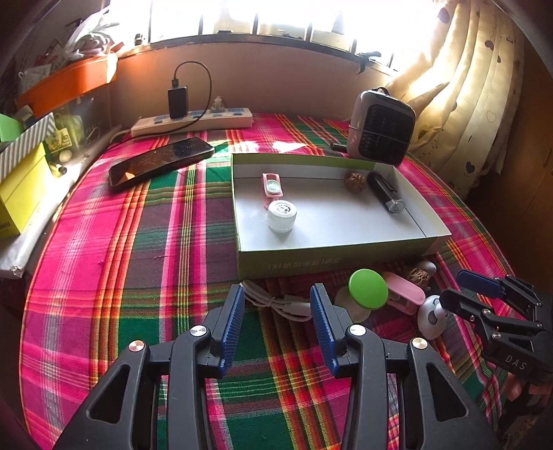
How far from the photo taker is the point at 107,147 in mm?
318

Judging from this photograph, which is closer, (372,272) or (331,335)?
(331,335)

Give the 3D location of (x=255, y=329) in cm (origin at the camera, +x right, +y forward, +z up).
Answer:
(-1.5, 14.0, -6.6)

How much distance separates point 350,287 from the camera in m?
0.138

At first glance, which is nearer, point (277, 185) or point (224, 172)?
point (277, 185)

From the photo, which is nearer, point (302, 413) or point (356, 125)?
point (302, 413)

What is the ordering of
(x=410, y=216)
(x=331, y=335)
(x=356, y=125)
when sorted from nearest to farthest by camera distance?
1. (x=331, y=335)
2. (x=410, y=216)
3. (x=356, y=125)

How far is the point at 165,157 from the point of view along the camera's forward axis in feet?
0.861

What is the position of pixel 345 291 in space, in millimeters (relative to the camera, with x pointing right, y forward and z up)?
(58, 167, -46)

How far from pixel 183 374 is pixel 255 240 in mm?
143

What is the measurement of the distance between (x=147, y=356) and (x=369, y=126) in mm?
375

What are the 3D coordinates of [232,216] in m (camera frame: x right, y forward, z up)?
(-0.045, 0.212, 0.019)

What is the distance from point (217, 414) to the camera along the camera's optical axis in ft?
0.311

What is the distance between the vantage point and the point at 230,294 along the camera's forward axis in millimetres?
106

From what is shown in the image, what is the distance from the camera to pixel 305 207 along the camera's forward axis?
0.762ft

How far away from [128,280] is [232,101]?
50.8cm

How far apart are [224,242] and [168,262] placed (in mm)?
54

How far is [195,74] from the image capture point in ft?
1.300

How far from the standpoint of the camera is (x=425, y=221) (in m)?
0.229

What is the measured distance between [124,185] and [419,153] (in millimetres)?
885

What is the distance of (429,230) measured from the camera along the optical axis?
0.224 m

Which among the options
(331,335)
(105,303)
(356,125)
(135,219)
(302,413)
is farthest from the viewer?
(356,125)

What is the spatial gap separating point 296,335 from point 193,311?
77 millimetres
